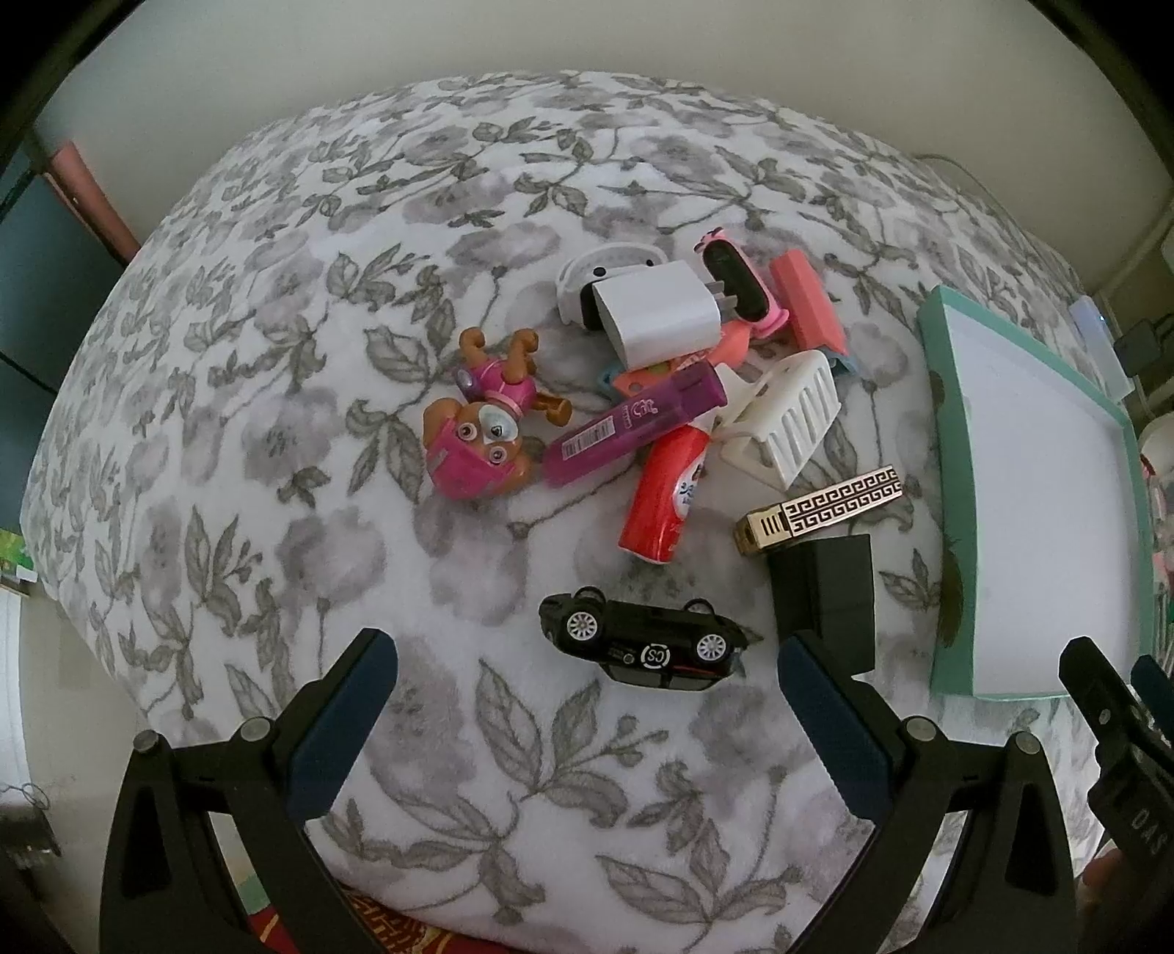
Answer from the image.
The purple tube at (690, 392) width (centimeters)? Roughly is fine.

Approximately 2 cm.

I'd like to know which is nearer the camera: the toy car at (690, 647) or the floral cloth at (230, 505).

The toy car is the nearer one.

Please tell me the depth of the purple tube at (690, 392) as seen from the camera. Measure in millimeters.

It's 148 mm away.

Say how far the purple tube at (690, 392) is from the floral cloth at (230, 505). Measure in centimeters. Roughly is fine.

About 24 cm, straight-line.

